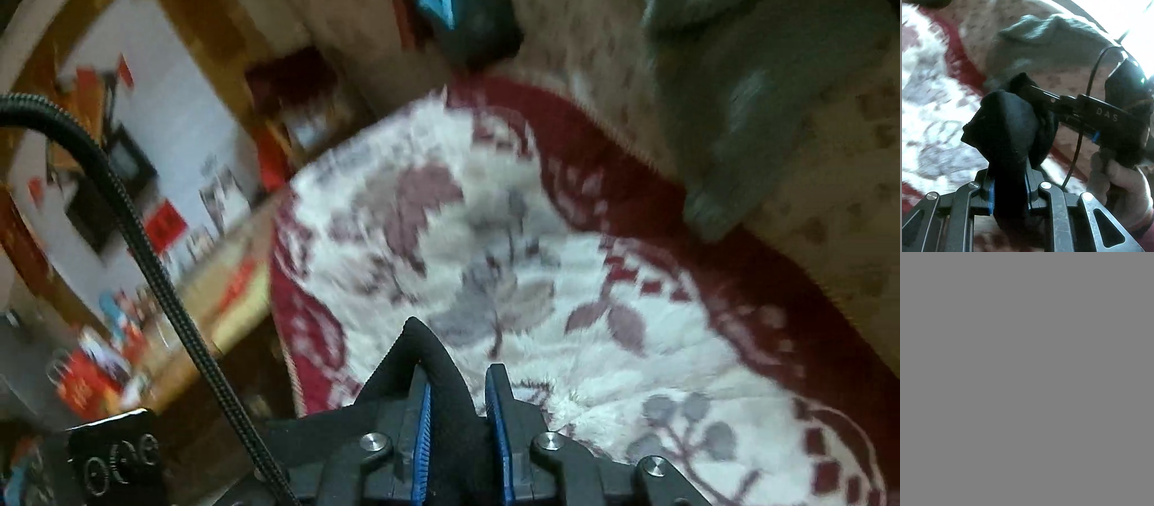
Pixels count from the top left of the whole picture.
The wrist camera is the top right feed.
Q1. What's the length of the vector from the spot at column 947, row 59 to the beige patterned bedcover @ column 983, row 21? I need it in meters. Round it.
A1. 0.27 meters.

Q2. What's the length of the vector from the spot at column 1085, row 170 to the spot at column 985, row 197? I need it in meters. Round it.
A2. 0.60 meters.

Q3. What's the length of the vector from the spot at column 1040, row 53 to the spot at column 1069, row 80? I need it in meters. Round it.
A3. 0.16 meters.

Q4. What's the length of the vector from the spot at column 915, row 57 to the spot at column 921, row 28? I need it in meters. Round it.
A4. 0.11 meters.

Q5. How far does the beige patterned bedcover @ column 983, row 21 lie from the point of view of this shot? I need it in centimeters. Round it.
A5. 44 centimeters.

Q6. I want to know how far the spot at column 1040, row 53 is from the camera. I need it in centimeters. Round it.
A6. 45 centimeters.

